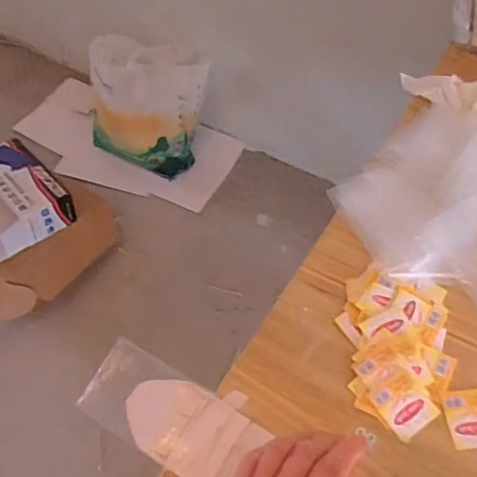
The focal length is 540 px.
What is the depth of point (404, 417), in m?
0.439
